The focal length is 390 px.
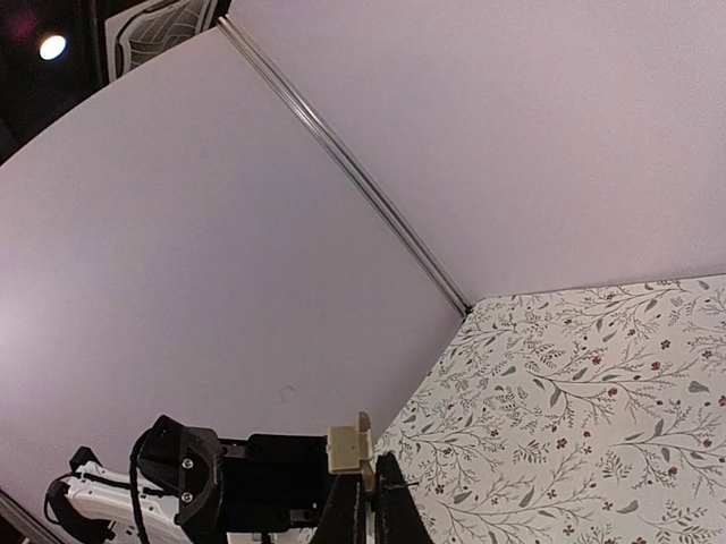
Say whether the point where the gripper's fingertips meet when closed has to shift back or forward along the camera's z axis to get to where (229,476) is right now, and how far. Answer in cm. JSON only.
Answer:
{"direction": "forward", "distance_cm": 12.5}

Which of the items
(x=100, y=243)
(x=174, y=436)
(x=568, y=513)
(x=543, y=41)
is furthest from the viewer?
(x=100, y=243)

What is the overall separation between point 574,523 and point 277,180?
2.607 feet

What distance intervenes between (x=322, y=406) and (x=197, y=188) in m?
0.510

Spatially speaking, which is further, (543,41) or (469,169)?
(469,169)

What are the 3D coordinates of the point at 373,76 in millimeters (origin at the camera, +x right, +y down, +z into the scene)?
(17, -366, 673)

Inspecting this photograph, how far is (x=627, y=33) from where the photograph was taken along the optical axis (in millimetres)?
345

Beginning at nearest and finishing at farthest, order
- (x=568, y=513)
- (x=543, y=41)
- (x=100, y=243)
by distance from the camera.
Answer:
(x=568, y=513), (x=543, y=41), (x=100, y=243)

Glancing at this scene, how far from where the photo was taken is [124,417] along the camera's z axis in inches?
22.42

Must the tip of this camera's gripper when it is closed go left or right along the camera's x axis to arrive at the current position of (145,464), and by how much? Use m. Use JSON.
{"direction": "left", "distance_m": 0.185}

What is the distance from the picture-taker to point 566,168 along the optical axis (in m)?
0.549

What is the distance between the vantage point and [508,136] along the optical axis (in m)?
0.584

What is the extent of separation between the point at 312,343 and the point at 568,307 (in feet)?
1.697

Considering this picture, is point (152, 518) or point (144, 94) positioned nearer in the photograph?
point (152, 518)

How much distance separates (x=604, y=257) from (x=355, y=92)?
57.5 cm

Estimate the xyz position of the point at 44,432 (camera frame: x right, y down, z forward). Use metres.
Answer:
(-0.571, 0.291, 0.483)

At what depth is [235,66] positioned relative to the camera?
771 millimetres

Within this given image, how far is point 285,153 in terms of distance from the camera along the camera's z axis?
0.810 m

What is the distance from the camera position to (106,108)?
24.16 inches

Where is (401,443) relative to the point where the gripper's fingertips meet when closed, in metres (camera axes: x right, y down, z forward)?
(0.069, 0.288, 0.610)

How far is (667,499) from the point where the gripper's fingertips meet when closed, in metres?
0.433

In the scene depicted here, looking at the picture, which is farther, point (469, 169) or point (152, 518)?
point (469, 169)

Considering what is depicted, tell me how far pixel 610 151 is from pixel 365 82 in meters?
0.463

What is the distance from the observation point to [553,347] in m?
0.625

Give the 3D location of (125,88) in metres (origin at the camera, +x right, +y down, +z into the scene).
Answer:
(-0.496, -0.374, 0.636)

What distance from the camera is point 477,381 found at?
70.6 centimetres

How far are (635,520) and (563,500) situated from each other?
4.17 inches
